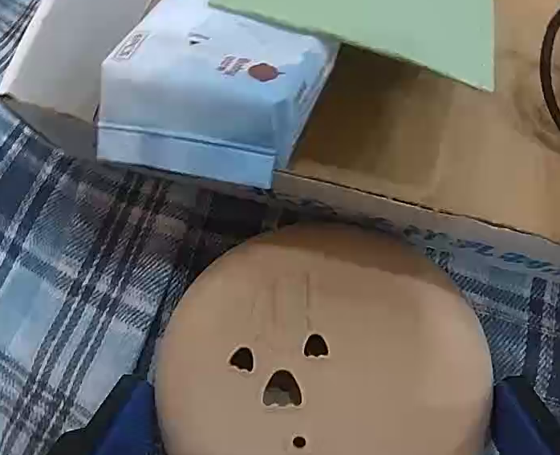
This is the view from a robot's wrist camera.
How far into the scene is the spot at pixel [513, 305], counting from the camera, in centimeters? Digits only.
12.2
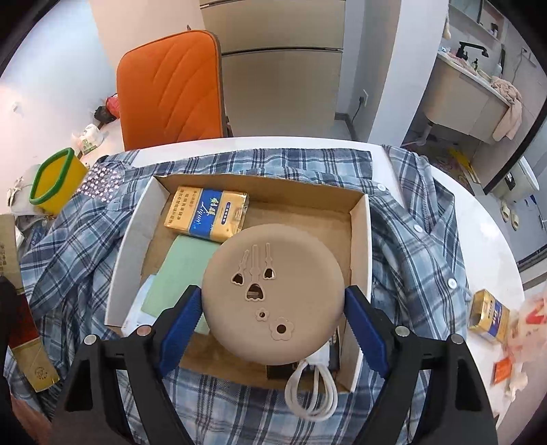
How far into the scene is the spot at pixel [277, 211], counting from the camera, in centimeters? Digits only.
23.1
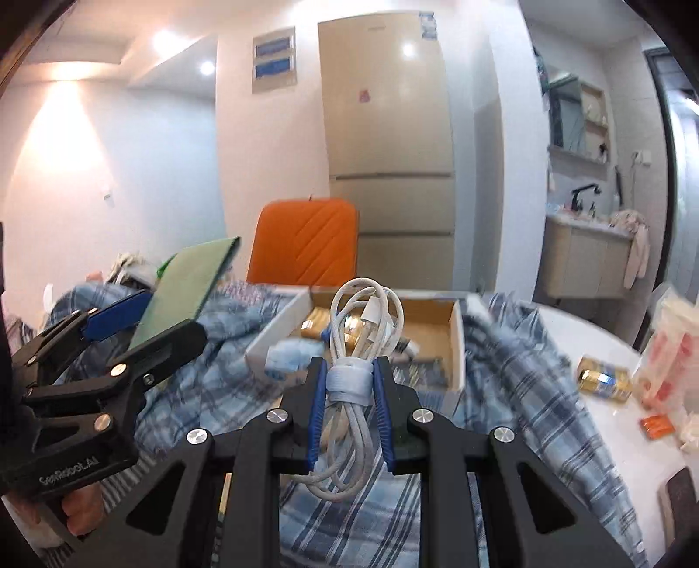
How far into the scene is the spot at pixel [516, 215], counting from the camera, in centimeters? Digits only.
102.2
